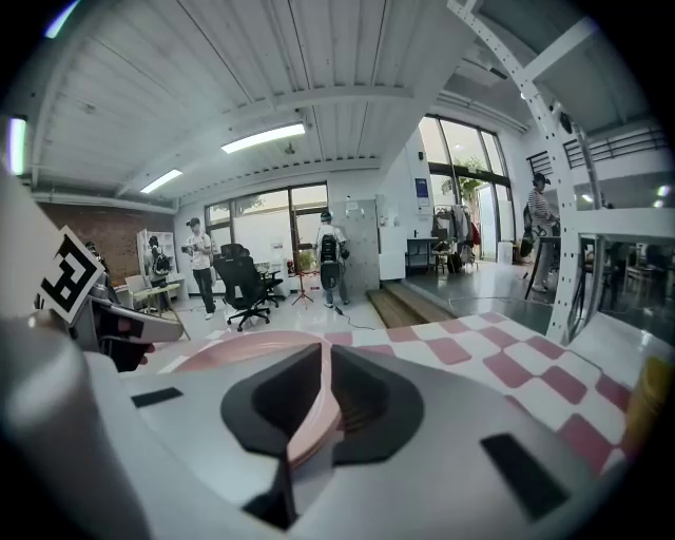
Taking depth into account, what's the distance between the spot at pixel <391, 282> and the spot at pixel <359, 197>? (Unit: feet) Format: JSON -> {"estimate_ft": 6.3}
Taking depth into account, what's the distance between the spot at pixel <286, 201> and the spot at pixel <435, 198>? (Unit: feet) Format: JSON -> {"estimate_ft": 12.1}
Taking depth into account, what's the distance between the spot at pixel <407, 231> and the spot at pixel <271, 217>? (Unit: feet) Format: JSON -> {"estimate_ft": 10.5}
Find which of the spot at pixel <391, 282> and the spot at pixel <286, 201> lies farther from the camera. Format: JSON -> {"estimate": "spot at pixel <286, 201>"}
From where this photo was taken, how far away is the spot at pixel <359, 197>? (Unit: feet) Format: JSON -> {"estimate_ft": 10.7}
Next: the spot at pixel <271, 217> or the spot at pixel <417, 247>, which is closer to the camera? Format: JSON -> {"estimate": "spot at pixel <417, 247>"}
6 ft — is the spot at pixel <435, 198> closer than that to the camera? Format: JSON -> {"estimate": false}
